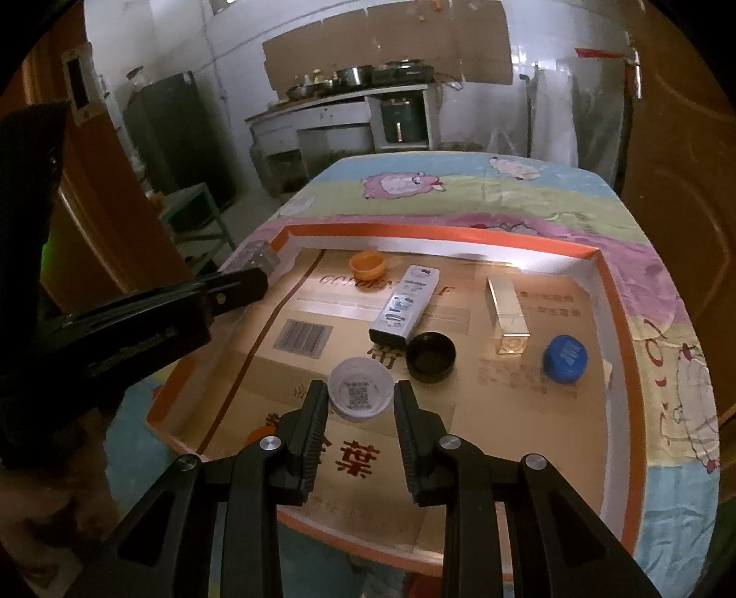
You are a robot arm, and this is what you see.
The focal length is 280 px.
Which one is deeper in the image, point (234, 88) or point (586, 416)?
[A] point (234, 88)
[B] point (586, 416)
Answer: A
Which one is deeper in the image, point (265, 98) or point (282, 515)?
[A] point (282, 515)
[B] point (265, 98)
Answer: B
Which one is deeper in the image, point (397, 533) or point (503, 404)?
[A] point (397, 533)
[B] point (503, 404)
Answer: B
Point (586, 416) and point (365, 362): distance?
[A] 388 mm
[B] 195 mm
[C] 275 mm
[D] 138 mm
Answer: D
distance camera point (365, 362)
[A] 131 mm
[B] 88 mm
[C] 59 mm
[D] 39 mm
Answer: A
